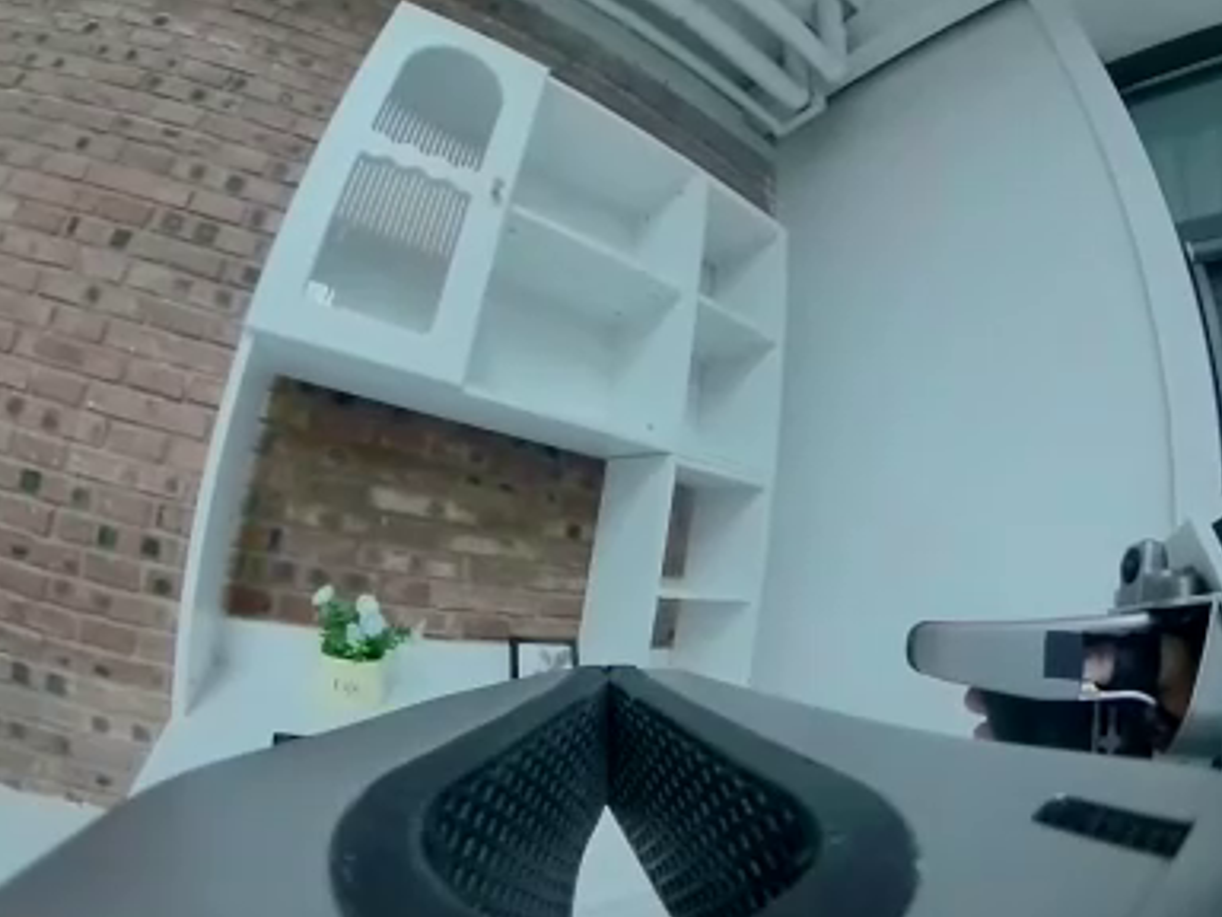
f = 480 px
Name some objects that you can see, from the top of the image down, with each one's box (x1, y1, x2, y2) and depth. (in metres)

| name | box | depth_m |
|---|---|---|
| white shelf cabinet | [175, 6, 786, 713] | 0.684 |
| potted white flower | [312, 586, 411, 710] | 0.629 |
| small picture frame | [509, 637, 579, 681] | 0.891 |

